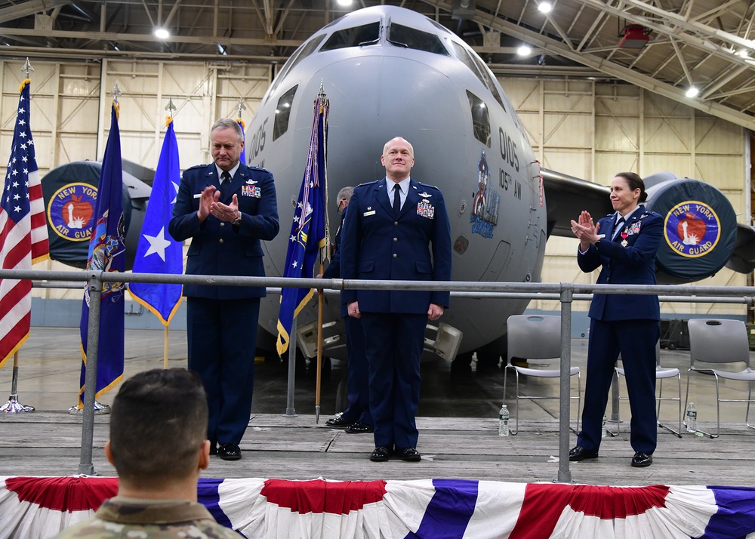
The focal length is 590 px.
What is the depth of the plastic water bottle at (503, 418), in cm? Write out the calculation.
Opposite edges: (504, 404), (503, 436)
Physical span ≈ 21.0 cm
Span in pixels = sqrt((504 - 503)^2 + (436 - 404)^2) = 32 px
Distance from the camera = focal length * physical span / span in pixels = 590 * 21.0 / 32 = 387.2 cm
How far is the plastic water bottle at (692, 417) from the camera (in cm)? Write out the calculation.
Opposite edges: (692, 402), (690, 433)
Physical span ≈ 22.8 cm
Span in pixels = sqrt((692 - 690)^2 + (433 - 402)^2) = 31 px
Distance from the camera = focal length * physical span / span in pixels = 590 * 22.8 / 31 = 433.9 cm
